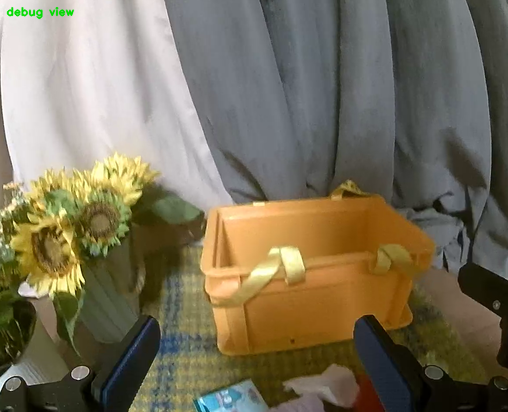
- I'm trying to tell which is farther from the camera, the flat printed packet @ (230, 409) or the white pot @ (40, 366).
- the flat printed packet
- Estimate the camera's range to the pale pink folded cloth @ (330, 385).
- 228 mm
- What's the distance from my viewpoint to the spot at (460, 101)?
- 329 mm
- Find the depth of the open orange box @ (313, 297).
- 297 mm
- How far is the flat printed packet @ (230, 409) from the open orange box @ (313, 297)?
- 160 mm
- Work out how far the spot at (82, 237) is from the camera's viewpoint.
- 225 mm
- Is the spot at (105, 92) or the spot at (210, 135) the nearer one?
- the spot at (105, 92)
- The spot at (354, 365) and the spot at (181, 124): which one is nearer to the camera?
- the spot at (354, 365)
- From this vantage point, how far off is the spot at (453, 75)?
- 318 mm
